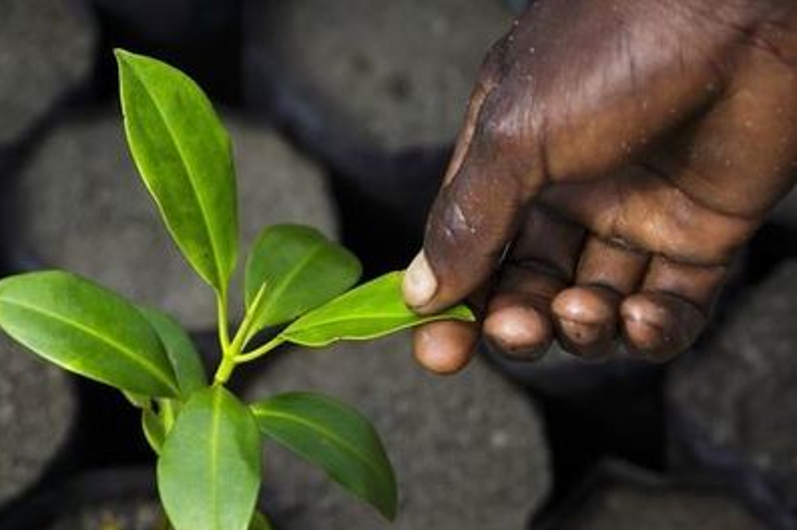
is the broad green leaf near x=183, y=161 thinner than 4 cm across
yes

